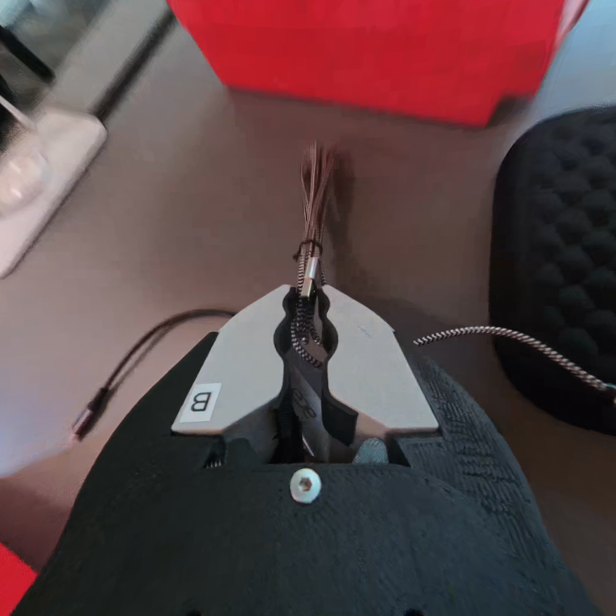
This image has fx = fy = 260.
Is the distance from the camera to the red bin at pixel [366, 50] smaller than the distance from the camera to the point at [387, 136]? yes
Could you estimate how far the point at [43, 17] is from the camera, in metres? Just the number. 2.521
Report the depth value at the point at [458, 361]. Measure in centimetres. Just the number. 14.9
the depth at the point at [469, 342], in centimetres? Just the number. 15.0
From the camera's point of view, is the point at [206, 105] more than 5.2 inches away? yes
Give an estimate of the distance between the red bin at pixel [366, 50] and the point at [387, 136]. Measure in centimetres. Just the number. 5.4
